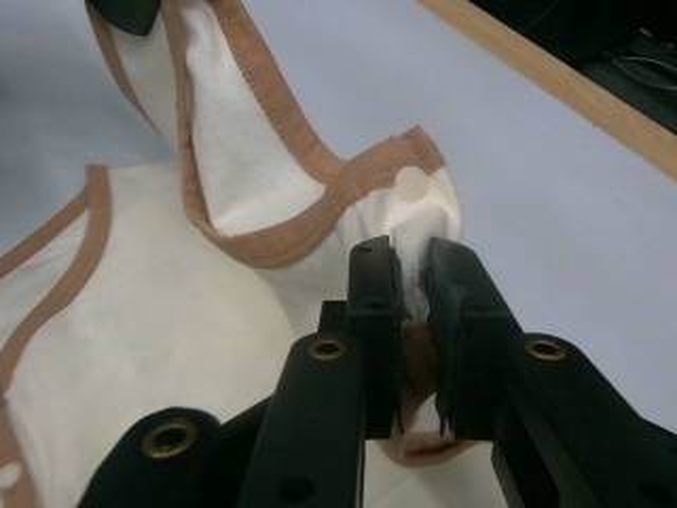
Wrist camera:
Is the snap at pixel (409, 185) more than 20 cm from where the picture was taken? (yes/no)
Answer: No.
What's the distance between point (508, 109) and the snap at pixel (409, 185)? Reply in plain English.
Answer: In the real scene, point (508, 109) and the snap at pixel (409, 185) are separated by 32.5 cm, point to point.
How far does the camera sit from point (508, 109)? Reply in plain English.
Answer: Measured from the camera, point (508, 109) is 38.0 cm away.
